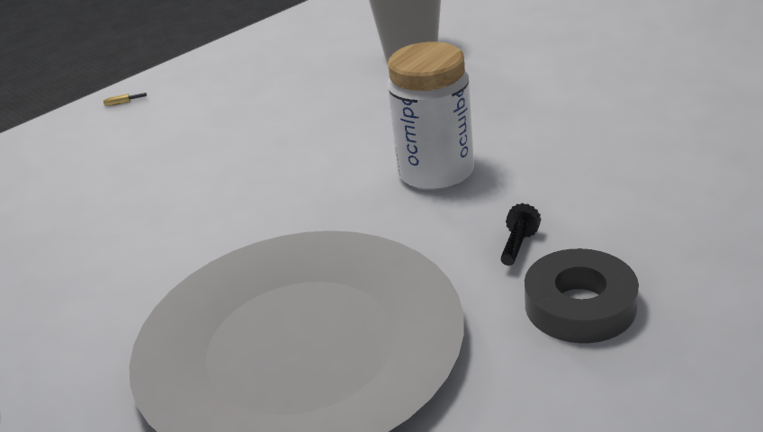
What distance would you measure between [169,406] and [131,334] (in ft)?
0.310

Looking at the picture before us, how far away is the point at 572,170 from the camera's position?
0.678m

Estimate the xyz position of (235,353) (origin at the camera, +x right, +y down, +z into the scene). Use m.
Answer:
(-0.094, 0.088, 0.542)

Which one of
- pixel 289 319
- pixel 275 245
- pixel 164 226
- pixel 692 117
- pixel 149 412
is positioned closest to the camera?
pixel 149 412

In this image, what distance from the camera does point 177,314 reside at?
0.568m

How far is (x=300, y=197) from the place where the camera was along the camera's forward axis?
2.269 feet

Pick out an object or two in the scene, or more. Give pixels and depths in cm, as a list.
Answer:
- bolt (519, 229): 59.5 cm

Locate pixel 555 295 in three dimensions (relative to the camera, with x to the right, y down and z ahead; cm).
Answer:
(10.9, 5.0, 53.0)

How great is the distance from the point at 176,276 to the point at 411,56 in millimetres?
241

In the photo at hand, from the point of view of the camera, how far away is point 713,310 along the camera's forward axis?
53.0 centimetres

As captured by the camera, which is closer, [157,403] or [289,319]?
[157,403]

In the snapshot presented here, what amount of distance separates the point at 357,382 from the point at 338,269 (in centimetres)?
10.7

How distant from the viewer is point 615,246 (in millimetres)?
593

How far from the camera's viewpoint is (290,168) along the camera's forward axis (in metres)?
0.731

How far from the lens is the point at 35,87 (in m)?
2.490

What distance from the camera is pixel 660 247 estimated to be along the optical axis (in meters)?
0.587

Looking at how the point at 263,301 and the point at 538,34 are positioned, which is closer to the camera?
the point at 263,301

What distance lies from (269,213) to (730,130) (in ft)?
1.264
